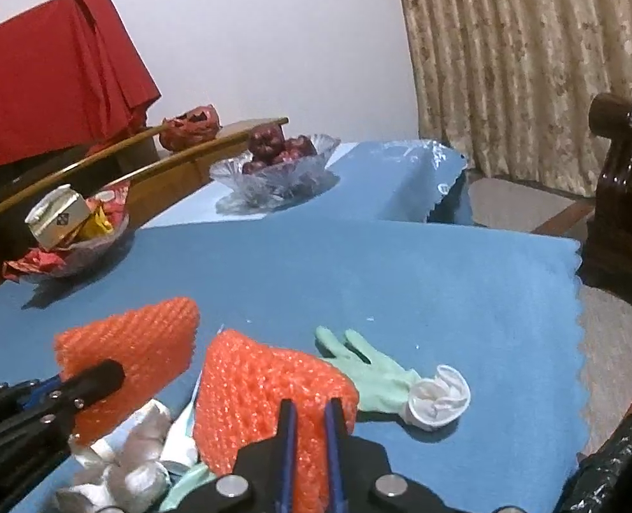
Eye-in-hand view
Query: Identify whichever of the green glove at x=373, y=374 and pixel x=408, y=56 lies farther from the camera.
Result: pixel x=408, y=56
Query: Farther one, pixel x=236, y=309 or pixel x=373, y=177?
Result: pixel x=373, y=177
Query: Point to the rolled white cuff, then give the depth in millimetres.
Result: x=439, y=406, 226 mm
Query: Quick one: depth of pixel x=199, y=251?
Result: 603 mm
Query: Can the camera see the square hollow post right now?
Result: nope
